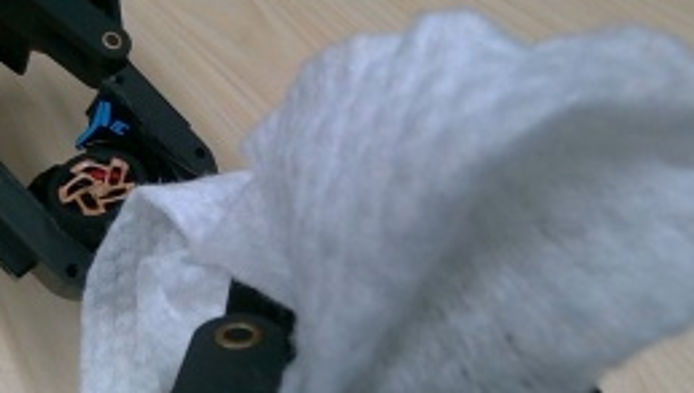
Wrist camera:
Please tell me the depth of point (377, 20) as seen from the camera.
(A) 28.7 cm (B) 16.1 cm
(A) 28.7 cm
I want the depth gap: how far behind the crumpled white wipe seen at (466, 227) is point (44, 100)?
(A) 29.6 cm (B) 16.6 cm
(B) 16.6 cm
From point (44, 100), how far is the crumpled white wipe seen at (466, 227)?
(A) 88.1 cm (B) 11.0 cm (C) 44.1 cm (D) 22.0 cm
(D) 22.0 cm
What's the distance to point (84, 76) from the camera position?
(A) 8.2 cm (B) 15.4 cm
(B) 15.4 cm
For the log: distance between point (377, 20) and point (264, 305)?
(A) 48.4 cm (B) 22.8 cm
(B) 22.8 cm
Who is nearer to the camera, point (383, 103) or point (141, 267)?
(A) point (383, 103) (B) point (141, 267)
(A) point (383, 103)
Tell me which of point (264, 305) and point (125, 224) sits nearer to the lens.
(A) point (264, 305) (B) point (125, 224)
(A) point (264, 305)
